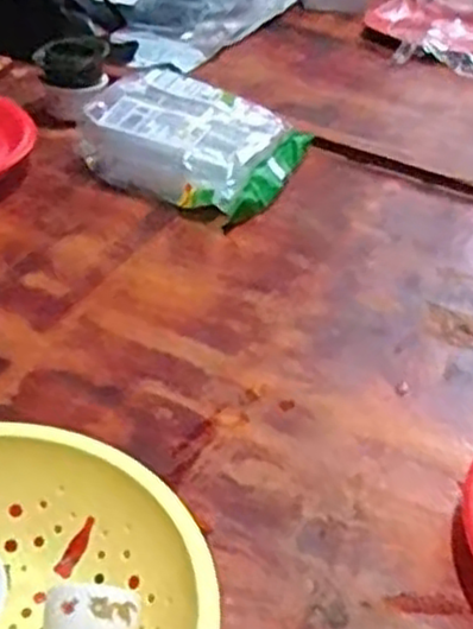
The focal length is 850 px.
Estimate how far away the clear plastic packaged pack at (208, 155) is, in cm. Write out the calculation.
Edge pixels: (83, 106), (285, 184)
Real span: about 24.6 cm
Apparent span = sqrt((285 - 83)^2 + (184 - 106)^2) = 217 px
Distance from the camera = focal length * real span / apparent span = 850 * 24.6 / 217 = 96.4 cm
